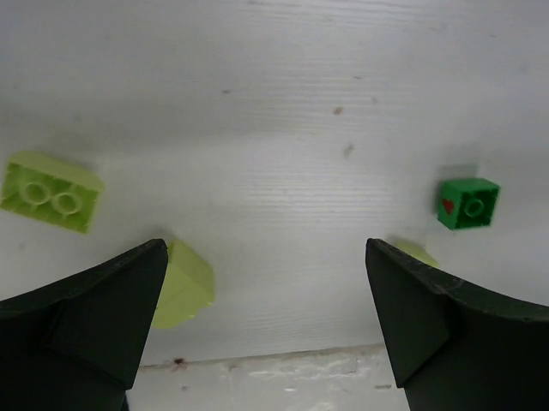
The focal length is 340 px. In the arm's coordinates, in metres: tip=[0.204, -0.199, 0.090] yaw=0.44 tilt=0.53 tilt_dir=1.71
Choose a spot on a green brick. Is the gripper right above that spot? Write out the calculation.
Green brick: at (45, 188)
Spot straight below the gripper: (247, 189)
Gap right in the picture: about -0.112 m
Gap up in the picture: about 0.016 m
Picture right, in the arm's axes = (cos(yaw), sin(yaw)) = (cos(0.44), sin(0.44)) = (0.905, 0.426)
Picture up, in the arm's axes = (-sin(yaw), cos(yaw)) = (-0.426, 0.905)
Move = gap right * picture right + gap up * picture up = -0.112 * (0.905, 0.426) + 0.016 * (-0.426, 0.905) = (-0.108, -0.033) m
Goal = tip + move = (0.204, -0.199) + (-0.108, -0.033) = (0.096, -0.232) m
Length of the move = sqrt((-0.108)^2 + (-0.033)^2) = 0.113 m
Lined up (within 0.02 m)? 0.113 >= 0.02, so no
